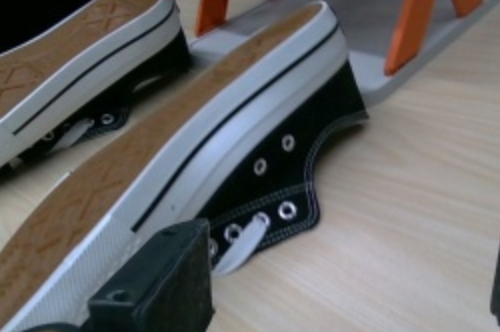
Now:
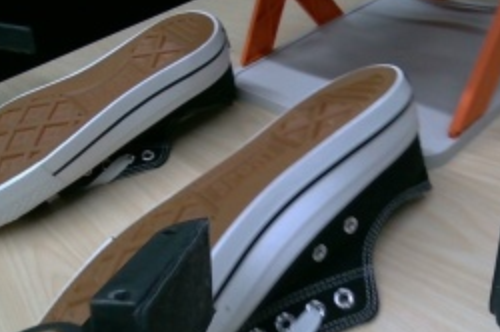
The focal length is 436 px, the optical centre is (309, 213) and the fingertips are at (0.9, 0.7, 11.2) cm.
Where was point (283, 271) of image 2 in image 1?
[224, 178]
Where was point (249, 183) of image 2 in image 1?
[191, 107]
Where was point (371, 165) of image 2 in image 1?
[303, 84]
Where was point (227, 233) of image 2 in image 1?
[165, 145]
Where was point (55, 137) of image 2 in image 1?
[12, 98]
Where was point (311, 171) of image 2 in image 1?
[246, 89]
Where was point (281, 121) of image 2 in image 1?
[223, 60]
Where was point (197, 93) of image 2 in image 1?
[150, 55]
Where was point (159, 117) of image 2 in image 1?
[115, 78]
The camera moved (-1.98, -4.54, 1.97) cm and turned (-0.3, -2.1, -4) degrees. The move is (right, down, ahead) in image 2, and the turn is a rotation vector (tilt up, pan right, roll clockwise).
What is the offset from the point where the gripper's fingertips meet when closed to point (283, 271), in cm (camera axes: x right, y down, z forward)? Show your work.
In image 1: (224, 178)
Lens distortion: small
Corrected for the turn = (224, 178) rotated by (0.3, 2.1, 4) degrees = (243, 171)
Disparity in y = 171 − 271 = -100 px
Pixels from centre = 171 − 213 = -42 px
Depth = (focal length × move down − pixels from centre × move ahead) ÷ disparity = (436 × (-4.54) − (-42) × 1.97) ÷ (-100) = (-1979.44 − (-82.74)) ÷ (-100) = -1896.7 ÷ (-100) = 19.0 cm
Right of the camera = (x − centre x) × depth ÷ focal length = (283 − 309) × 19.0 ÷ 436 = -1.1 cm
Down from the camera = (y − centre y) × depth ÷ focal length = (271 − 213) × 19.0 ÷ 436 = 2.5 cm
From the fingertips = (right, down, depth) − fingertips = (-1.1, 2.5, 19.0) − (0.9, 0.7, 11.2) = (-2.0, 1.8, 7.8) cm
Would the fingertips close on that exact spot? no
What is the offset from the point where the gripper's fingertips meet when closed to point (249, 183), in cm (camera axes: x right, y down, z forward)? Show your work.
In image 1: (191, 107)
Lens distortion: small
Corrected for the turn = (191, 107) rotated by (0.3, 2.1, 4) degrees = (216, 98)
Disparity in y = 98 − 183 = -85 px
Pixels from centre = 98 − 213 = -115 px
Depth = (focal length × move down − pixels from centre × move ahead) ÷ disparity = (436 × (-4.54) − (-115) × 1.97) ÷ (-85) = (-1979.44 − (-226.55)) ÷ (-85) = -1752.89 ÷ (-85) = 20.6 cm
Right of the camera = (x − centre x) × depth ÷ focal length = (249 − 309) × 20.6 ÷ 436 = -2.8 cm
Down from the camera = (y − centre y) × depth ÷ focal length = (183 − 213) × 20.6 ÷ 436 = -1.4 cm
From the fingertips = (right, down, depth) − fingertips = (-2.8, -1.4, 20.6) − (0.9, 0.7, 11.2) = (-3.7, -2.1, 9.4) cm
Would the fingertips close on that exact spot? no
